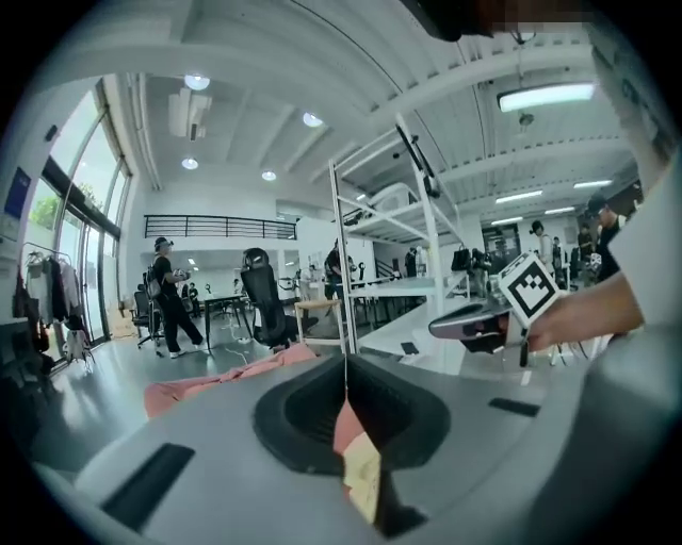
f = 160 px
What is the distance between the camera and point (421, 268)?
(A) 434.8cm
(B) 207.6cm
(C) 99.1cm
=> (C)
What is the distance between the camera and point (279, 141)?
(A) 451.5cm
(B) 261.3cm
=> (A)
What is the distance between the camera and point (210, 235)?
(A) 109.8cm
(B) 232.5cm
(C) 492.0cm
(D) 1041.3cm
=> (C)
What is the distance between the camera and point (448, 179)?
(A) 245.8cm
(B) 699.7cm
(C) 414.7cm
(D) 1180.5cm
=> (A)
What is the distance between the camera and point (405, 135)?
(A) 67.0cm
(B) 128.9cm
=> (A)
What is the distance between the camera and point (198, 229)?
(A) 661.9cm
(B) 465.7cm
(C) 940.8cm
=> (B)
